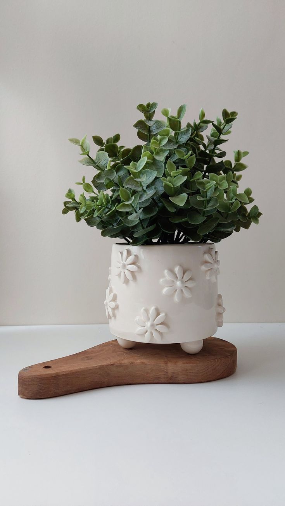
i need the depth for the wooden board at pixel (126, 368)
(Unit: mm) Roughly is fine.
Roughly 698 millimeters
Any idea how far the white ceramic planter at pixel (164, 294) is from the wooden board at pixel (126, 368)? (Unit: mm) Roughly is fine.
Roughly 98 millimeters
Find the real distance, not the image one, between the pot rim at pixel (165, 245) and the potted plant at pixel (165, 223). (Unit: mm) Roughly is fine.
Roughly 30 millimeters
